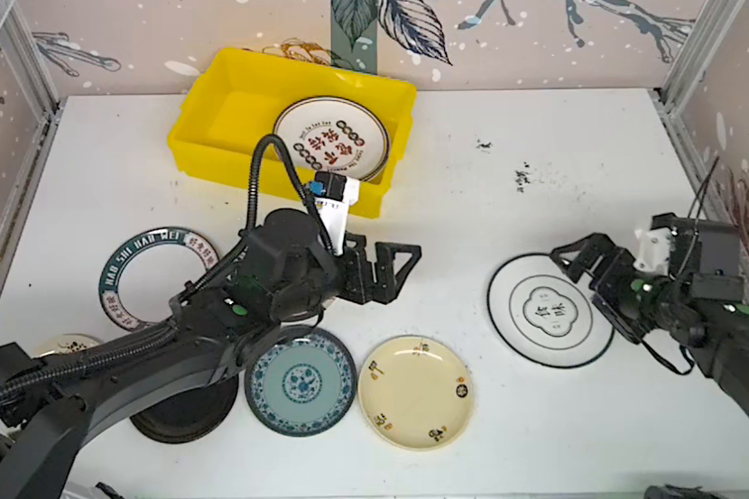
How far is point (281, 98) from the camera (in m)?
1.22
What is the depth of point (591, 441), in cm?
85.5
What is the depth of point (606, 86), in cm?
127.7
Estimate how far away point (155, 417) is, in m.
0.85
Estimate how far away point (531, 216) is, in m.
1.10
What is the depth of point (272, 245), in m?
0.64
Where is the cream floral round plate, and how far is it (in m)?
(417, 390), 0.875 m
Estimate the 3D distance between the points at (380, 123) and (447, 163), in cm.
13.7
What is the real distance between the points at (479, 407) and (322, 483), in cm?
22.6
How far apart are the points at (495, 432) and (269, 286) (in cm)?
41.6
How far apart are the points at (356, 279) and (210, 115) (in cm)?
57.1
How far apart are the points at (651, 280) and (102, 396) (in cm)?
59.3
